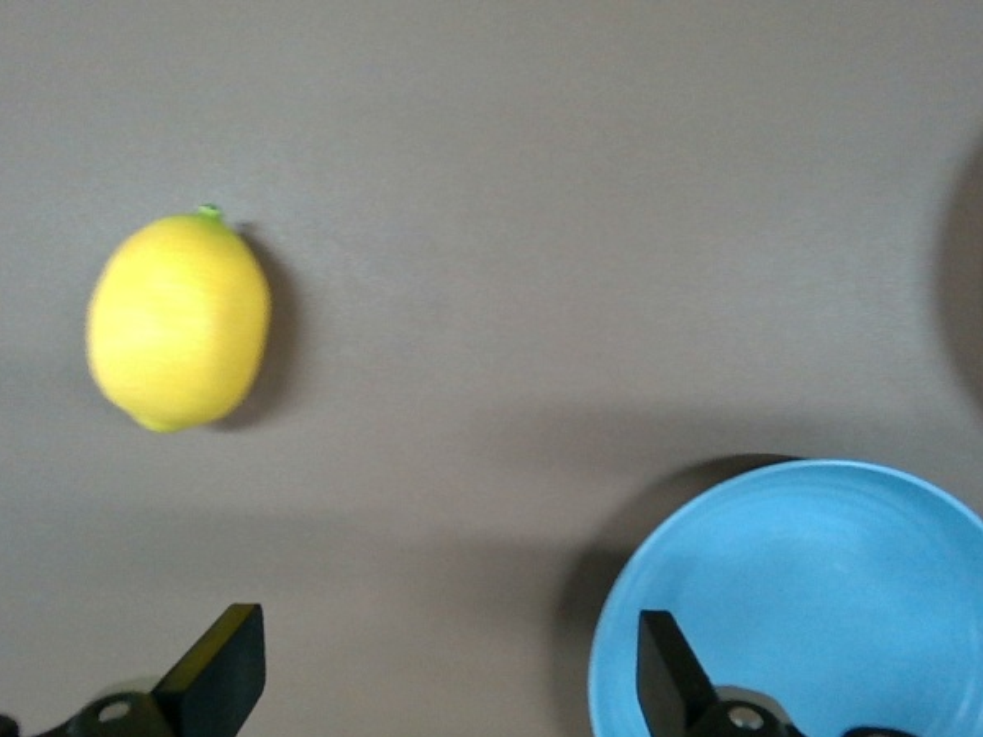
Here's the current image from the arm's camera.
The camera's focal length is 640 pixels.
What's the sideways correction so the jaws line up with the blue plate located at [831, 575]? (in m)
=> right: 0.168
how much to move the arm left or right and up or down so it lines up with the lemon
(in m)
=> left: 0.100 and up: 0.084
Tell me whether the jaws would still fall short of the blue plate once pushed 0.06 metres along their axis. Yes or no?
=> Yes
